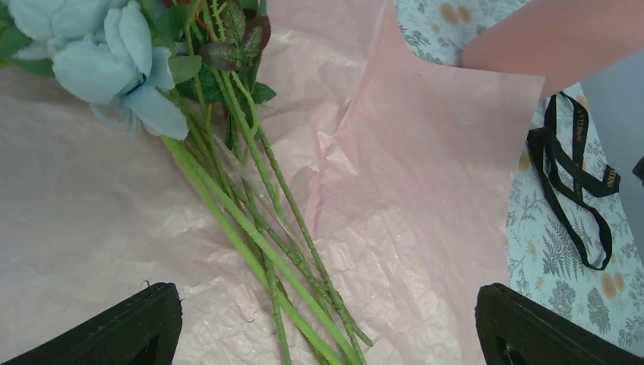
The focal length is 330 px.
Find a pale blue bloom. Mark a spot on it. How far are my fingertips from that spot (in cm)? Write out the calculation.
Where the fingertips would meet: pixel (329, 300), depth ≈ 9.5 cm
Pale blue bloom: pixel (112, 71), depth ≈ 16.8 cm
Ahead = object depth - fingertip depth = 16.8 - 9.5 = 7.3 cm
Right of the fingertips ≈ -11.0 cm
Down from the fingertips ≈ -9.1 cm
Straight-line distance = √(ahead² + right² + down²) = √(7.3² + (-11.0)² + (-9.1)²) = 16.0 cm
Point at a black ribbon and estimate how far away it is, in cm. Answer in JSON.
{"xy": [544, 144], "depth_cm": 50.7}
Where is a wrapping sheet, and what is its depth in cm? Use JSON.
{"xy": [396, 131], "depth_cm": 36.7}
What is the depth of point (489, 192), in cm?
41.6
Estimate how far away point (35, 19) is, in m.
0.154
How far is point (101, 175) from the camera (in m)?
0.220
